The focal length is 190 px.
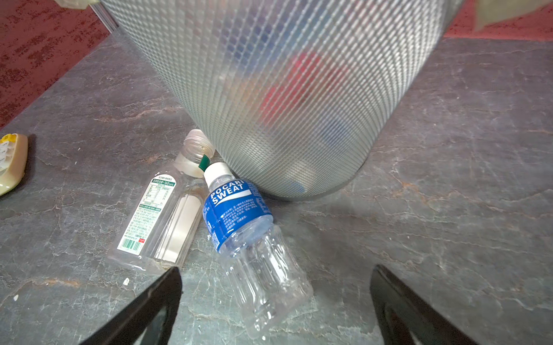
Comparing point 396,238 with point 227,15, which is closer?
point 227,15

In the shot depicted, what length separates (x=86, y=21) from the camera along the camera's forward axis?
548 millimetres

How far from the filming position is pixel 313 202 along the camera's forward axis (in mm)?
239

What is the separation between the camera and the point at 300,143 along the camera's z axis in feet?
0.47

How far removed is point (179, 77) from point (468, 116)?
0.36 m

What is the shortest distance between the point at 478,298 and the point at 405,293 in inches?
7.23

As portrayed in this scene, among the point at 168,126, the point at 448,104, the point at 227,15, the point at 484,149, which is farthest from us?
the point at 168,126

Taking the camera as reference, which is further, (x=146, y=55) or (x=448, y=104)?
(x=448, y=104)

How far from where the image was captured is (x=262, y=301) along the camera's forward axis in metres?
0.20

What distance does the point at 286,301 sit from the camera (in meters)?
0.19

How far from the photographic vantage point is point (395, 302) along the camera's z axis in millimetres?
75

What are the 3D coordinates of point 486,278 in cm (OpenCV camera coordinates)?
(20.1, 9.7, 18.2)

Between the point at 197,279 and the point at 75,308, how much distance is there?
14.4 centimetres

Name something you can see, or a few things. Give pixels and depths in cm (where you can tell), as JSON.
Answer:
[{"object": "Pocari Sweat bottle", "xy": [239, 214], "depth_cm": 17.7}, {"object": "green-labelled clear bottle", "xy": [162, 220]}]

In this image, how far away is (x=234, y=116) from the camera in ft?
0.41

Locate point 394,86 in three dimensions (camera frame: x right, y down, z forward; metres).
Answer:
(0.074, -0.047, 0.118)

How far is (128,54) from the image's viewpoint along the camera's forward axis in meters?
0.48

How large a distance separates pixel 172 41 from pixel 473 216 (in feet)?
1.00
